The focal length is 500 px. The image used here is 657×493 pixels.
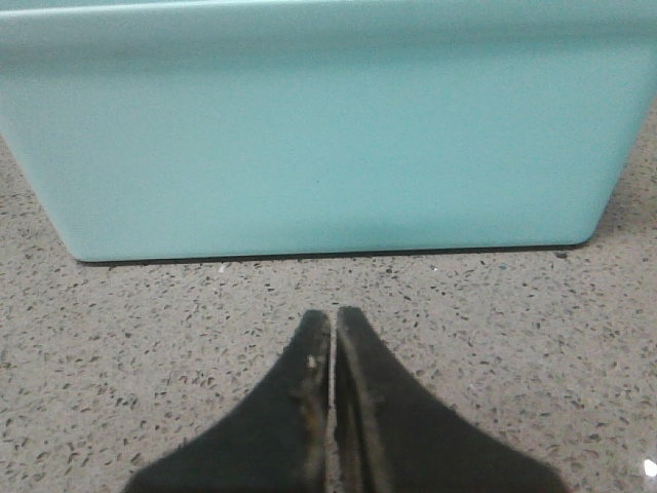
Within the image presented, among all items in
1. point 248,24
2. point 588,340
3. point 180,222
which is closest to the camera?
point 248,24

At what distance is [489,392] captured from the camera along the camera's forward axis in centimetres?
16.3

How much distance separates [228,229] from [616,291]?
0.153 metres

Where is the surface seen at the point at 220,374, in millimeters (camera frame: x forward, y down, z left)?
(173, 50, 37)

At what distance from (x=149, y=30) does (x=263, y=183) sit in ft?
0.206

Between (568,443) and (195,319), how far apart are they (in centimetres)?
13.1

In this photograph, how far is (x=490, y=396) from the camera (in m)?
0.161

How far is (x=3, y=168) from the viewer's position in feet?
0.982

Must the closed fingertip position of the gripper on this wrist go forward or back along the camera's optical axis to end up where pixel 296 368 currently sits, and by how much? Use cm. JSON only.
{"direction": "back", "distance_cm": 3.3}

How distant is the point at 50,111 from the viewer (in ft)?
0.556

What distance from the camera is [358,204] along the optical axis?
19.5 cm

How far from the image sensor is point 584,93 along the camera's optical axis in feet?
0.542

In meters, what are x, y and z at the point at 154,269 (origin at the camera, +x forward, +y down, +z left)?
(0.217, 0.019, 0.075)

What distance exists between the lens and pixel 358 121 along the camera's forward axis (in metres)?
0.172

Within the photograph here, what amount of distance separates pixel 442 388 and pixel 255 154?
0.333 ft

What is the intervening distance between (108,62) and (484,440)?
0.495 ft

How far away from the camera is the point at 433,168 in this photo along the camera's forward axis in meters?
0.184

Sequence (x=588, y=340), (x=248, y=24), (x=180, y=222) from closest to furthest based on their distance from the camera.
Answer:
(x=248, y=24), (x=588, y=340), (x=180, y=222)

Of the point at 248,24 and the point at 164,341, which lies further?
the point at 164,341

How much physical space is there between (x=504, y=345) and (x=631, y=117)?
0.288 feet

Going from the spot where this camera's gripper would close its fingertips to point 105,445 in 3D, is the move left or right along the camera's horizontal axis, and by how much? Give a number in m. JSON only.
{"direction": "left", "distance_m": 0.067}

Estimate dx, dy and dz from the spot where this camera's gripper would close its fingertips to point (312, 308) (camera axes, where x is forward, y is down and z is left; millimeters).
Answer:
(79, -1, 6)

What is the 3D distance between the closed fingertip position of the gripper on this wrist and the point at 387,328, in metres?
0.073

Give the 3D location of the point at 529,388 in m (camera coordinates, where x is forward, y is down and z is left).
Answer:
(0.163, 0.052, -0.064)

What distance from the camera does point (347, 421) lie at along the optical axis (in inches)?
3.24

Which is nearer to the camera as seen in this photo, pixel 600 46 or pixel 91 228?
pixel 600 46

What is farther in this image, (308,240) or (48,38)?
(308,240)
